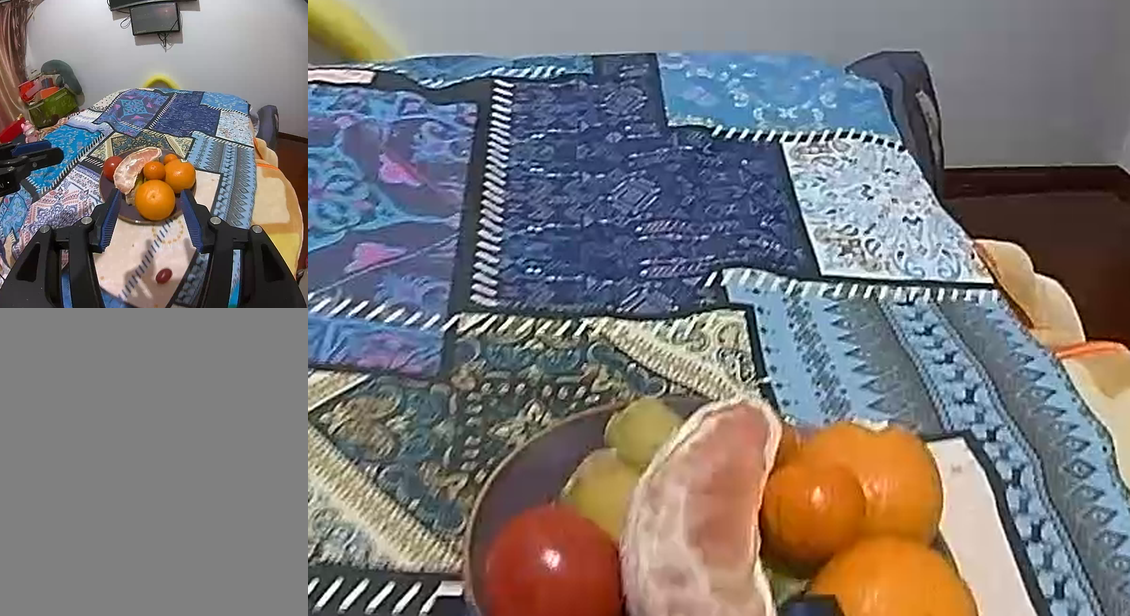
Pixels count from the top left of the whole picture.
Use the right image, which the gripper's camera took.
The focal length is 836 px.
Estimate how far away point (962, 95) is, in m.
1.70
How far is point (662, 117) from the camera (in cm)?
58.4
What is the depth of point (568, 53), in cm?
133.8
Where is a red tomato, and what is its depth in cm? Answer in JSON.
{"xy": [548, 576], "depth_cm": 26.5}
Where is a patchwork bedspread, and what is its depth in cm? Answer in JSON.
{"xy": [368, 294], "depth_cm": 43.6}
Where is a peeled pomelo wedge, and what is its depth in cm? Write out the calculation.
Pixel: (709, 551)
Endpoints: (620, 561), (760, 560)
Apparent size = √((760 − 620)² + (561 − 560)²) = 140 px
Real size ≈ 4.7 cm
Depth = focal length × real size / apparent size = 836 × 4.7 / 140 = 28.1 cm
